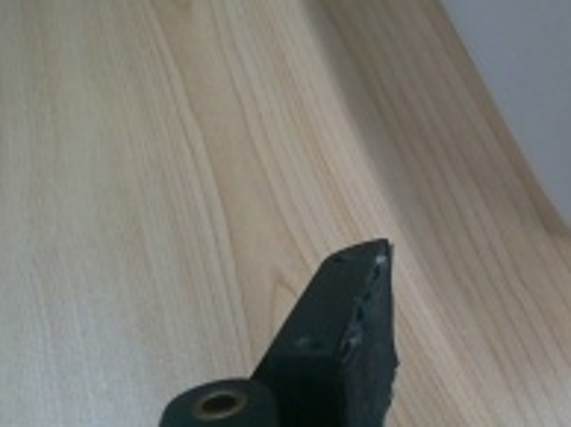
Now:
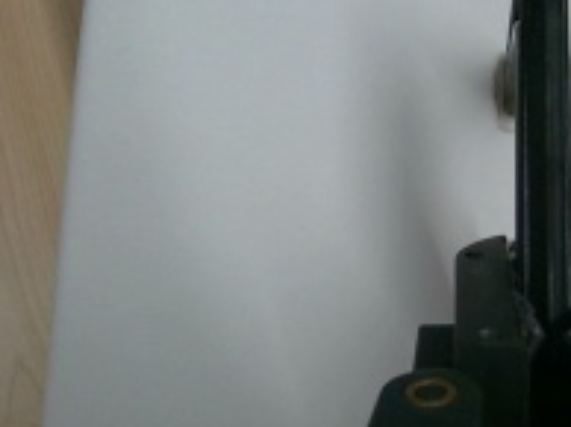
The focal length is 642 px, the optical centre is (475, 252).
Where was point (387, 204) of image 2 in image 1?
out of view
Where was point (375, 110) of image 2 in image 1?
out of view
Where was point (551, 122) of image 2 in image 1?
out of view
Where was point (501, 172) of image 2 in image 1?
out of view
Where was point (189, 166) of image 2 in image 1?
out of view
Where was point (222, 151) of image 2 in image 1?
out of view
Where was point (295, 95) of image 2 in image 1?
out of view
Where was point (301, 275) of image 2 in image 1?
out of view
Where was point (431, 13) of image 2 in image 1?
out of view
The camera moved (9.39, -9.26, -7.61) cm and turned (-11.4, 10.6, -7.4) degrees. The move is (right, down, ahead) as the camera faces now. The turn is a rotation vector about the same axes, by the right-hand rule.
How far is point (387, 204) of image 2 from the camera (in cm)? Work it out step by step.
Same point in image 1: out of view, so can't triangulate
Estimated depth ≈ 15.7 cm
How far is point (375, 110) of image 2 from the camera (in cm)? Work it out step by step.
Same point in image 1: out of view, so can't triangulate
Estimated depth ≈ 16.1 cm
